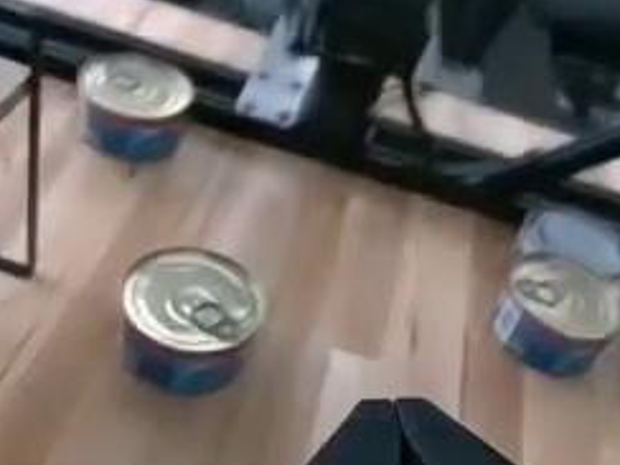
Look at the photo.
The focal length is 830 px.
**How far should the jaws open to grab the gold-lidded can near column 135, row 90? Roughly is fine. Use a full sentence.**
The span of the gold-lidded can near column 135, row 90 from edge to edge is 8 cm.

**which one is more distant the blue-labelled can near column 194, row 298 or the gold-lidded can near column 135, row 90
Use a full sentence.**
Of the blue-labelled can near column 194, row 298 and the gold-lidded can near column 135, row 90, the more remote from the camera is the gold-lidded can.

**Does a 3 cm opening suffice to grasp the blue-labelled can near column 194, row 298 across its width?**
No.

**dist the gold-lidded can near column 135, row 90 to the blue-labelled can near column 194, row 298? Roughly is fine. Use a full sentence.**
The distance separating the gold-lidded can near column 135, row 90 and the blue-labelled can near column 194, row 298 is roughly 22 cm.

